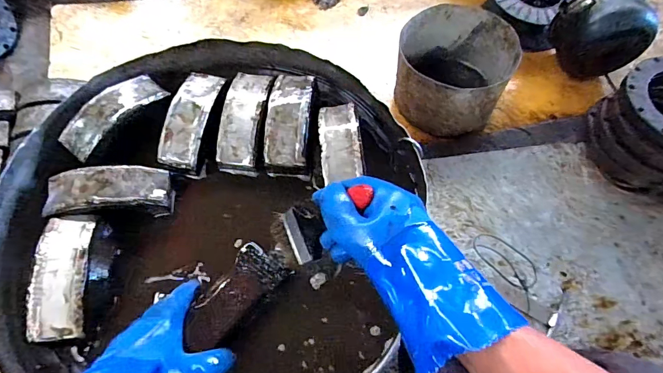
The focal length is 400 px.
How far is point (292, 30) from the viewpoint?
1200 millimetres

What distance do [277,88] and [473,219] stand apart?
1.879 ft

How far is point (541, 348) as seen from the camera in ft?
0.960

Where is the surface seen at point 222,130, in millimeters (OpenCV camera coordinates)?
(-157, -81, 584)

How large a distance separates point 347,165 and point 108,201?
32.3 centimetres

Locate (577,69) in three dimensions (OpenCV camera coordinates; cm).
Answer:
(66.1, -31.2, 105.2)

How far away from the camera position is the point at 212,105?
1.963 ft

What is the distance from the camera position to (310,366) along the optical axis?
49.7 cm

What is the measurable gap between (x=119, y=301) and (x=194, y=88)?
320 mm

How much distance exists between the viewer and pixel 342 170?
553mm

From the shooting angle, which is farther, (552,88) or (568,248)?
(552,88)

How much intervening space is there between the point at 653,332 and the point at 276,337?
87.7 centimetres

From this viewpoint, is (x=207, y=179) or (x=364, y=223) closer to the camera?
(x=364, y=223)

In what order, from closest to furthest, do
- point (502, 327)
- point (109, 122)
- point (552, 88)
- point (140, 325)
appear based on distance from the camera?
point (502, 327) < point (140, 325) < point (109, 122) < point (552, 88)

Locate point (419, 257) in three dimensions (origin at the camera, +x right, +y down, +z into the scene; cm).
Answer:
(7.3, 5.9, 32.7)

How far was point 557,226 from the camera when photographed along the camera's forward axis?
0.936m

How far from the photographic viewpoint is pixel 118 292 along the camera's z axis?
21.00 inches

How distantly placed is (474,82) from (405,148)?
26.01 inches

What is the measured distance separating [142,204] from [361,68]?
0.776 m

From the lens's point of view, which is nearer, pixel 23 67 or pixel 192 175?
pixel 192 175

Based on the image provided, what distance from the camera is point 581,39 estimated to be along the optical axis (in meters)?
1.017

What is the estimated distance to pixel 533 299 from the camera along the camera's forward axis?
0.872m

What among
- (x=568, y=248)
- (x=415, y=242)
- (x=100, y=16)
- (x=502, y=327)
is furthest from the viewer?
(x=100, y=16)
